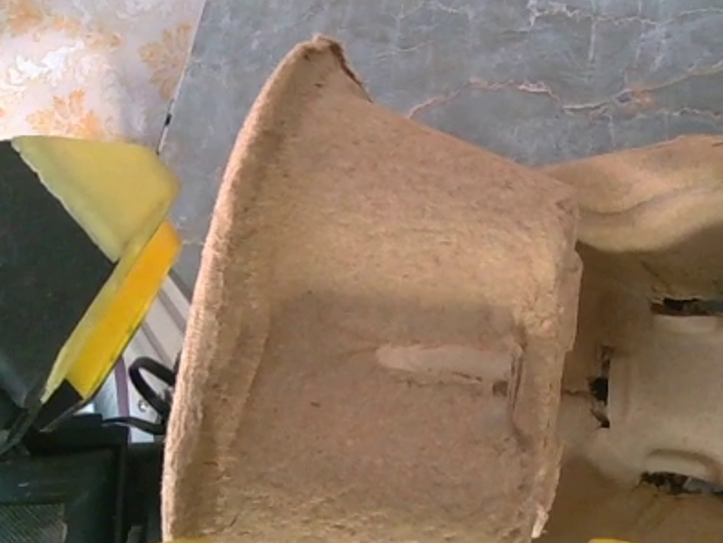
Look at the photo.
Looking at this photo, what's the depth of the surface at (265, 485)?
The camera depth at the surface at (265, 485) is 9.5 centimetres.
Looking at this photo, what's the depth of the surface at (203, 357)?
The camera depth at the surface at (203, 357) is 9.2 centimetres.
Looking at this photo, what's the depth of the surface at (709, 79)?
The camera depth at the surface at (709, 79) is 20.2 centimetres.
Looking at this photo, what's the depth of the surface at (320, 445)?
The camera depth at the surface at (320, 445) is 9.7 centimetres.
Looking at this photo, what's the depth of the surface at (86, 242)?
The camera depth at the surface at (86, 242) is 16.3 centimetres.
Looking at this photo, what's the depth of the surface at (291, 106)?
The camera depth at the surface at (291, 106) is 10.3 centimetres.
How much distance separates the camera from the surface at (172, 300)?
The camera sees the surface at (172, 300) at a depth of 45.2 centimetres.
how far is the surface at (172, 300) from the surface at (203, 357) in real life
The segment joining the surface at (203, 357) and the surface at (172, 300) has a length of 37.3 centimetres.
